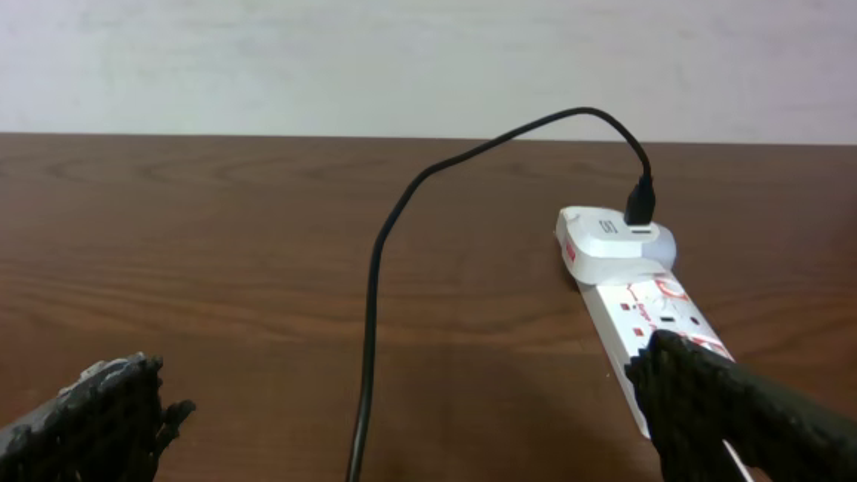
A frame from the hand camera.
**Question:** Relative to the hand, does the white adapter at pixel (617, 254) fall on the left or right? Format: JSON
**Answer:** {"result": "right"}

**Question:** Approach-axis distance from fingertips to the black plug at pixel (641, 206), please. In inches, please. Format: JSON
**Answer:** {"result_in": 9.0}

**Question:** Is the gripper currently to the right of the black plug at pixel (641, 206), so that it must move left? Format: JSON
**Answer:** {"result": false}

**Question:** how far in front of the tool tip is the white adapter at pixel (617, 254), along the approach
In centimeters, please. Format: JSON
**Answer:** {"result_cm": 20.7}

